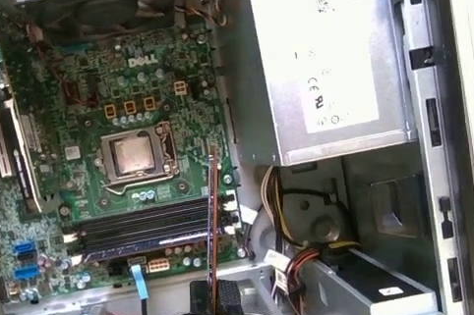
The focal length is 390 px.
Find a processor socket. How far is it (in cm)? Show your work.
Position in the image: (134, 154)
Edges: (104, 166), (174, 149)
Apparent size = sqrt((174 - 104)**2 + (166 - 149)**2) = 72 px
True size ~ 6.7 cm
Distance from the camera = focal length * true size / apparent size = 390 * 6.7 / 72 = 36.3 cm
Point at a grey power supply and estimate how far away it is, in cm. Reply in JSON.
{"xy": [325, 59], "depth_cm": 22.1}
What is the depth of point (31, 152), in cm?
29.8
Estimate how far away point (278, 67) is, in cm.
22.1
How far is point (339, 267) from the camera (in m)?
0.310
